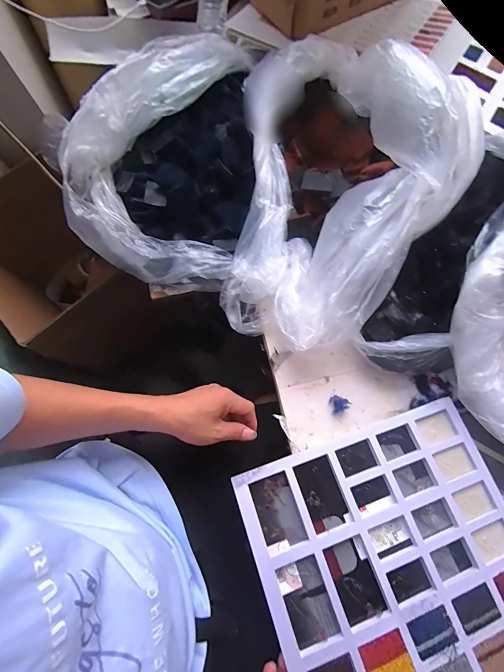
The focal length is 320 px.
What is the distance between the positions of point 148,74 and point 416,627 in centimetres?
93.6

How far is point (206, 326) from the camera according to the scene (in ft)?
3.722

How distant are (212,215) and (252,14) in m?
0.494

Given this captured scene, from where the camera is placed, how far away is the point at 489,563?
427mm

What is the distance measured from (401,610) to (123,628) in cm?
33.2

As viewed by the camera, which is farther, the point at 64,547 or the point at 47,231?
the point at 47,231

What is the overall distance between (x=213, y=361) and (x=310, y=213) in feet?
2.339

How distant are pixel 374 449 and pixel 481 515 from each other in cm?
16.4

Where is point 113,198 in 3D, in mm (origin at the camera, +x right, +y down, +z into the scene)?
(-257, -255, 599)

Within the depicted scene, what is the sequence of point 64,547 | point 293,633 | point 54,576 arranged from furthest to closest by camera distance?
point 293,633
point 64,547
point 54,576

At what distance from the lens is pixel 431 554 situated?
42.8 cm

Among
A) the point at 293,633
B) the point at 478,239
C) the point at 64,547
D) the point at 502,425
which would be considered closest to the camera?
the point at 64,547

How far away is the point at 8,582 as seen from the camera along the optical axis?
194 millimetres

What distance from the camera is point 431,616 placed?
39.9 cm

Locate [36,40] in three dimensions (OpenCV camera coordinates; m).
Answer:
(-0.531, -0.728, 0.796)

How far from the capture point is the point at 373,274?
0.483 meters

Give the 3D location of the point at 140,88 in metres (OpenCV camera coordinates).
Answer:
(-0.202, -0.450, 0.588)

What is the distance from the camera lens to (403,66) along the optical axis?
17.81 inches

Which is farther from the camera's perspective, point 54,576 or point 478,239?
point 478,239

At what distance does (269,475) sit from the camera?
0.446 m

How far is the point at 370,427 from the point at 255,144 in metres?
0.494

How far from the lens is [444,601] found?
1.327 feet

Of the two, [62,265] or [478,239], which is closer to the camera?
[478,239]
